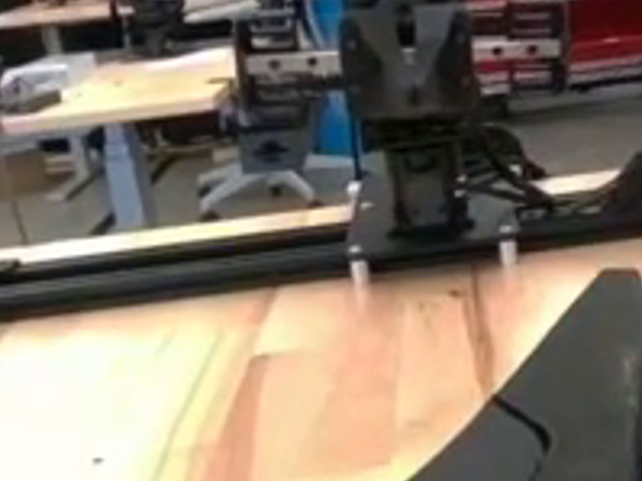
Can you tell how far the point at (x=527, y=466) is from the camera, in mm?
66 millimeters
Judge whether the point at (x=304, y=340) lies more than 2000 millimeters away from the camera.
No
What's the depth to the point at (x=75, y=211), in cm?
396.9 centimeters
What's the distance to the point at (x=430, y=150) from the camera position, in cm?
75.8 centimeters
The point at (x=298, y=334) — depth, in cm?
70.0 centimeters
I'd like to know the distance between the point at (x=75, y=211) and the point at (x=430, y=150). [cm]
333.9 centimeters
